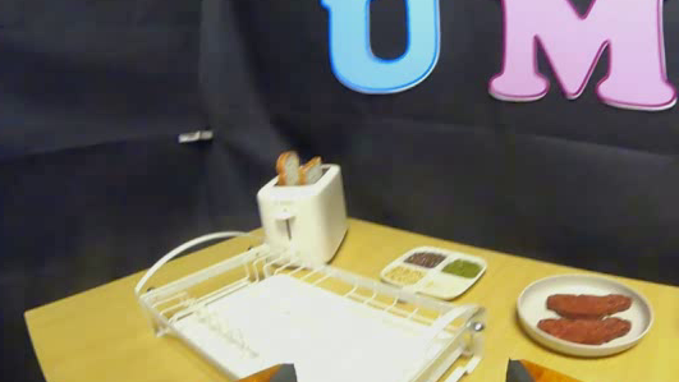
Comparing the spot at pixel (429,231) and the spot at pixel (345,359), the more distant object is the spot at pixel (429,231).
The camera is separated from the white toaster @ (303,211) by 70.7 cm.
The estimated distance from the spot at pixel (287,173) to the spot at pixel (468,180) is 35.2 cm.
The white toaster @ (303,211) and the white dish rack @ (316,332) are 24.8 cm apart.
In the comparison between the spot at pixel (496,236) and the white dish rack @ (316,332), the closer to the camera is the white dish rack @ (316,332).
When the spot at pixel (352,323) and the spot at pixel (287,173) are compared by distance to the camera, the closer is the spot at pixel (352,323).
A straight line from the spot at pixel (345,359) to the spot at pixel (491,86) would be 58.7 cm long.
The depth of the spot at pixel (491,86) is 71.5 cm.
